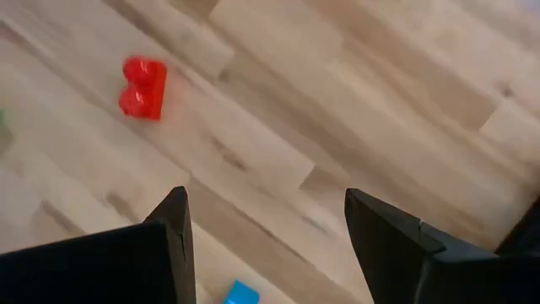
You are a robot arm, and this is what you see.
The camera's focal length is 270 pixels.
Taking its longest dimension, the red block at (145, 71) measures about 6.2 centimeters.
